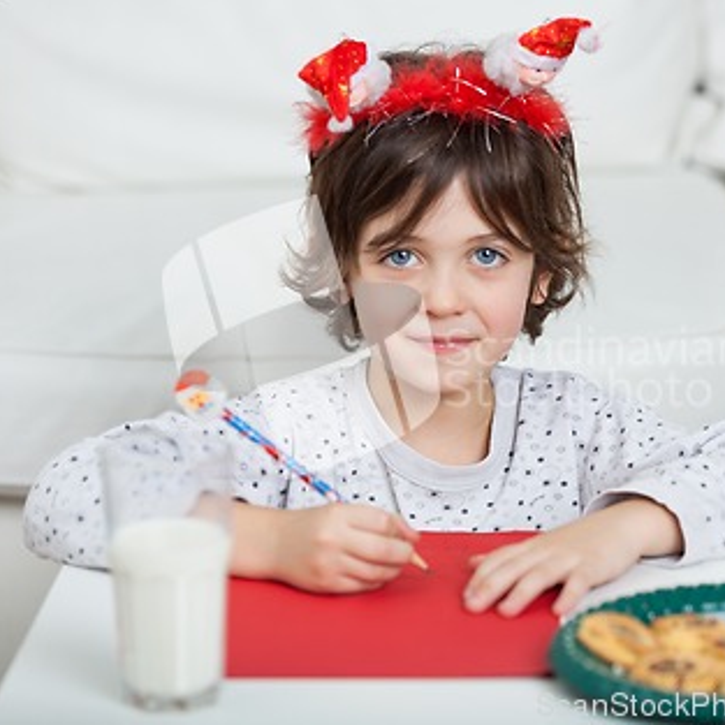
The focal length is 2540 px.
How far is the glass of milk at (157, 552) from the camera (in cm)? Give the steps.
Endpoints: (161, 431), (186, 710)
Real size: about 13.3 cm
Size in the image = sqrt((186 - 161)^2 + (710 - 431)^2) = 280 px
Depth = focal length * real size / size in the image = 2540 * 13.3 / 280 = 120.7 cm
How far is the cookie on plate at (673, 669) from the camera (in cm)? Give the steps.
Endpoints: (629, 670), (718, 681)
Real size: about 4.3 cm
Size in the image = sqrt((718 - 629)^2 + (681 - 670)^2) = 90 px
Depth = focal length * real size / size in the image = 2540 * 4.3 / 90 = 121.4 cm
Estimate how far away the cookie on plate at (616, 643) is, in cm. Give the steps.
Endpoints: (583, 616), (646, 654)
Real size: about 3.6 cm
Size in the image = sqrt((646 - 583)^2 + (654 - 616)^2) = 74 px
Depth = focal length * real size / size in the image = 2540 * 3.6 / 74 = 123.6 cm
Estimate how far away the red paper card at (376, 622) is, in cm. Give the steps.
Endpoints: (226, 618), (557, 618)
Real size: about 16.9 cm
Size in the image = 557 - 226 = 331 px
Depth = focal length * real size / size in the image = 2540 * 16.9 / 331 = 129.7 cm
